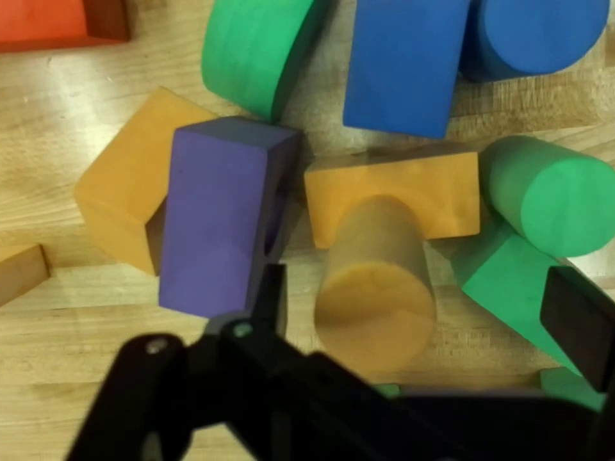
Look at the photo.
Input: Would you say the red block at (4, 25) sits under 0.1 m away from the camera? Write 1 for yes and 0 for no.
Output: 0
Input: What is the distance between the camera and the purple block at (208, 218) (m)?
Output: 0.180 m
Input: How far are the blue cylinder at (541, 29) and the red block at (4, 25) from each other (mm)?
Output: 219 mm
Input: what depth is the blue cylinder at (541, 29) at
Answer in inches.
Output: 5.7 in
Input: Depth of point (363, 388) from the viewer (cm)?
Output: 8.7 cm
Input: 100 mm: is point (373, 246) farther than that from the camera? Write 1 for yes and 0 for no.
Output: 1
